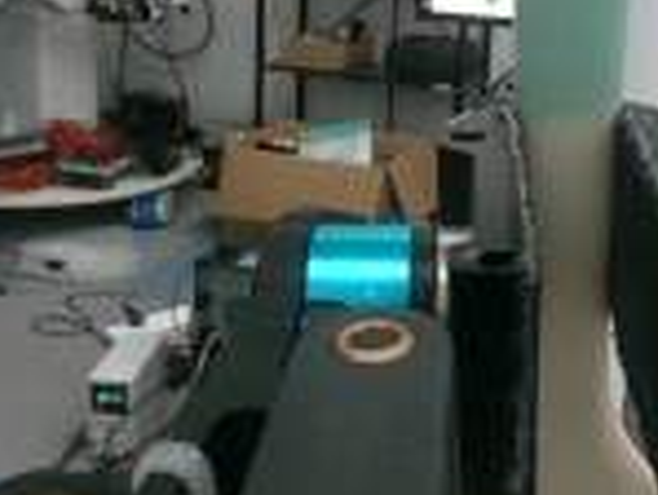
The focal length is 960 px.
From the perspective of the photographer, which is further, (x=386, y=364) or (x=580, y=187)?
(x=580, y=187)

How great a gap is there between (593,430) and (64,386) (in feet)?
6.71

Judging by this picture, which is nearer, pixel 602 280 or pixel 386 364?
pixel 386 364

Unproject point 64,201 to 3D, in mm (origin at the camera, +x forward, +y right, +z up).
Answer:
(2772, -717, 135)

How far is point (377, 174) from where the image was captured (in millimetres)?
2492

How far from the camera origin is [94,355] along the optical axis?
218.3 centimetres

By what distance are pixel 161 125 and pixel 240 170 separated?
0.70 m

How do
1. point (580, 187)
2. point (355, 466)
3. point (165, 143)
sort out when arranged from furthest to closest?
point (165, 143) > point (580, 187) > point (355, 466)

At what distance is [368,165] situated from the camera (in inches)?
102.30

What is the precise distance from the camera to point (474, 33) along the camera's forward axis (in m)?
2.83

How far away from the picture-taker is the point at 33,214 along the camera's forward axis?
9.867ft

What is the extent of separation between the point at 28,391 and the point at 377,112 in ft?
5.13

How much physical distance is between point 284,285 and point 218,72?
342.0 cm

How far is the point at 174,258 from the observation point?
2.71 meters

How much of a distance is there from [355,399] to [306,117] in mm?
3286

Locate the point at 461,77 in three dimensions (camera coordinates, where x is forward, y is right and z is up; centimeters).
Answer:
(288.2, 40.6, 51.9)

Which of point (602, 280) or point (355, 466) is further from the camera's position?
point (602, 280)

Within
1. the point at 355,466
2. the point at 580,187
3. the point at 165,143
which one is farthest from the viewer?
the point at 165,143

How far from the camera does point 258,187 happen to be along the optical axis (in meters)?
2.62

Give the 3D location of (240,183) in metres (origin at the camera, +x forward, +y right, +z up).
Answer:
(2.644, -0.230, 0.176)

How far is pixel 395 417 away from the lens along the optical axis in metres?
0.06

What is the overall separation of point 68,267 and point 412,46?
1230mm

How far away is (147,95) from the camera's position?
10.878 ft
